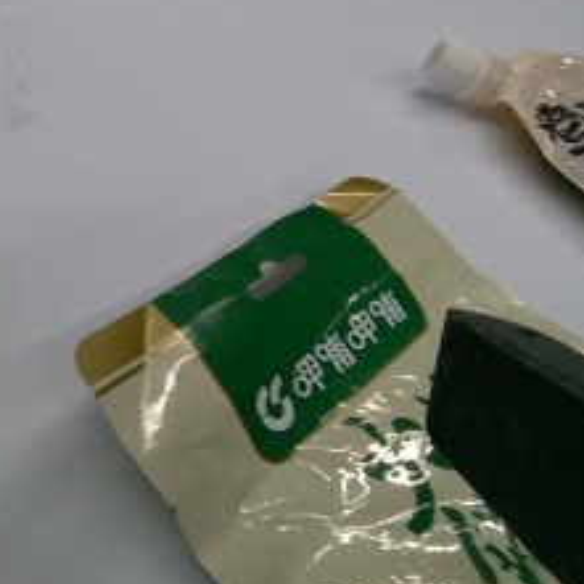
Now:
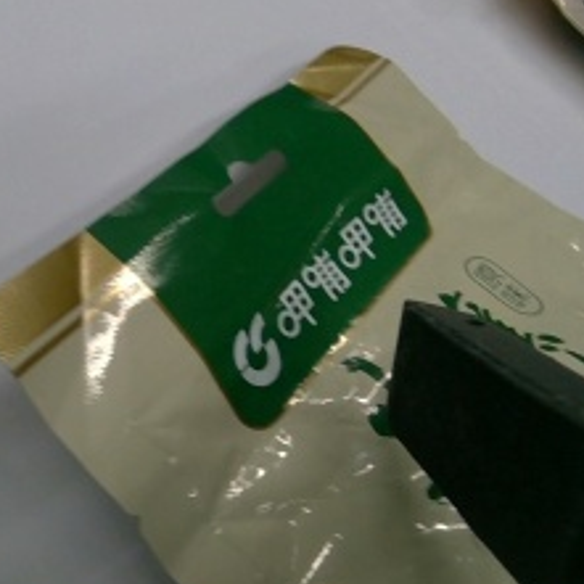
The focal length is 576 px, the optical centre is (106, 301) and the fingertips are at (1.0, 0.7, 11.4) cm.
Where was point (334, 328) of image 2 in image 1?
[340, 394]
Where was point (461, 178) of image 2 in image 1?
[455, 285]
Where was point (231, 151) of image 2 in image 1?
[263, 253]
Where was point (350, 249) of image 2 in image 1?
[356, 334]
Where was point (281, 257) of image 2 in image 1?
[299, 335]
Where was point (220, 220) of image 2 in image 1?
[252, 303]
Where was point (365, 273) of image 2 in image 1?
[369, 354]
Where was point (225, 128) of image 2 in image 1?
[260, 235]
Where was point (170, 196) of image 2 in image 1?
[215, 283]
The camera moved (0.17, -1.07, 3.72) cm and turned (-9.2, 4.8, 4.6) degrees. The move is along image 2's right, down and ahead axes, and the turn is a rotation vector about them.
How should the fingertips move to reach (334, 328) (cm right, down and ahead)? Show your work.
Match in image 1: (340, 394)
Lens distortion: small
Without the rotation = (340, 394) rotated by (9.2, -4.8, -4.6) degrees = (286, 283)
Shift in x = 286 - 334 = -48 px
Pixels from centre = 286 - 106 = 180 px
Depth = (focal length * move right - pixels from centre * move ahead) / shift = (576 * 0.17 - 180 * 3.72) / (-48) = (97.92 - 669.6) / (-48) = -571.68 / (-48) = 11.9 cm
Right of the camera = (x - centre x) * depth / focal length = (334 - 106) * 11.9 / 576 = 4.7 cm
Down from the camera = (y - centre y) * depth / focal length = (328 - 301) * 11.9 / 576 = 0.6 cm
From the fingertips = (right, down, depth) - fingertips = (4.7, 0.6, 11.9) - (1.0, 0.7, 11.4) = (3.7, -0.1, 0.5) cm
Between the fingers? maybe
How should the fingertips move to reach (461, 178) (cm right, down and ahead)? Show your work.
Match in image 1: (455, 285)
Lens distortion: small
Without the rotation = (455, 285) rotated by (9.2, -4.8, -4.6) degrees = (392, 169)
Shift in x = 392 - 461 = -69 px
Pixels from centre = 392 - 106 = 286 px
Depth = (focal length * move right - pixels from centre * move ahead) / shift = (576 * 0.17 - 286 * 3.72) / (-69) = (97.92 - 1063.92) / (-69) = -966 / (-69) = 14.0 cm
Right of the camera = (x - centre x) * depth / focal length = (461 - 106) * 14.0 / 576 = 8.6 cm
Down from the camera = (y - centre y) * depth / focal length = (178 - 301) * 14.0 / 576 = -3.0 cm
From the fingertips = (right, down, depth) - fingertips = (8.6, -3.0, 14.0) - (1.0, 0.7, 11.4) = (7.6, -3.7, 2.6) cm
Between the fingers? no
